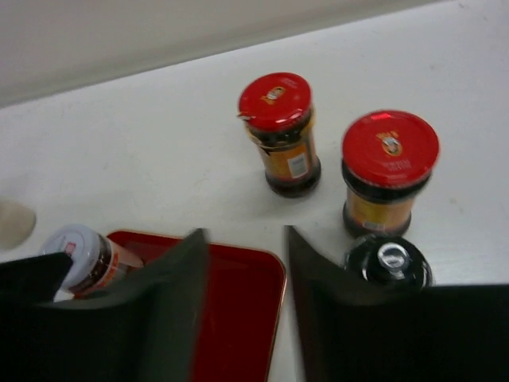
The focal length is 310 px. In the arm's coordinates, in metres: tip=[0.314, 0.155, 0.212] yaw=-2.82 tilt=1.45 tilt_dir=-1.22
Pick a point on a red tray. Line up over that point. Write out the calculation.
Red tray: pixel (248, 278)
Going straight down, the gripper lands at: (302, 316)
Offset right in the image ≈ -0.053 m
Offset up in the image ≈ 0.042 m
Image right, in the arm's axes = (cos(yaw), sin(yaw)) = (cos(-2.82), sin(-2.82)) = (-0.949, -0.316)
Image up, in the arm's axes = (-sin(yaw), cos(yaw)) = (0.316, -0.949)
Move = offset right * image right + offset up * image up = -0.053 * (-0.949, -0.316) + 0.042 * (0.316, -0.949) = (0.064, -0.023) m
Goal = tip + move = (0.314, 0.155) + (0.064, -0.023) = (0.378, 0.132) m
Length of the move = sqrt(0.064^2 + (-0.023)^2) = 0.068 m
Lined up to begin with (within 0.02 m)? 0.068 >= 0.02, so no
